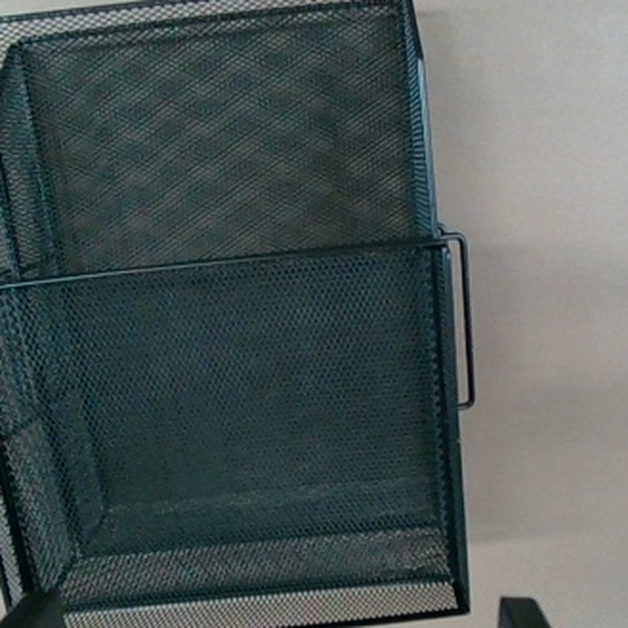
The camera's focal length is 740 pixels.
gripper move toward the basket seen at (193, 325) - 0.083 m to the left, then 0.034 m up, then 0.347 m forward
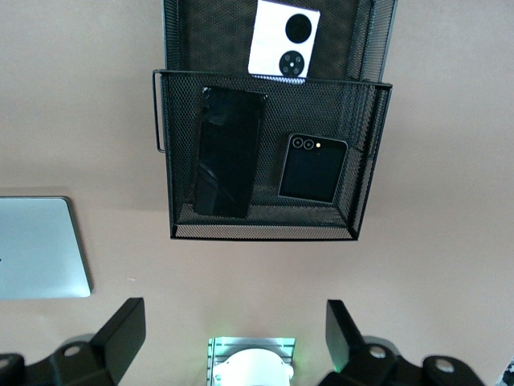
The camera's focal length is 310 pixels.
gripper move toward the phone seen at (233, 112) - 0.016 m to the left, then 0.128 m up, then 0.196 m forward
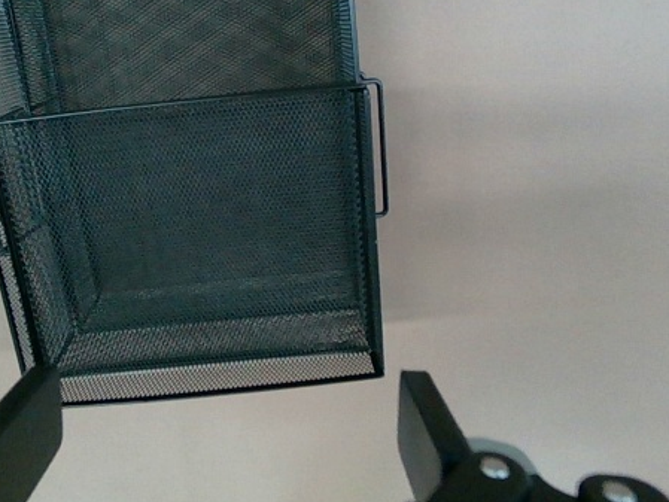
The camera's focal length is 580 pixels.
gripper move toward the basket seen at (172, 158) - 0.074 m to the left, then 0.035 m up, then 0.346 m forward
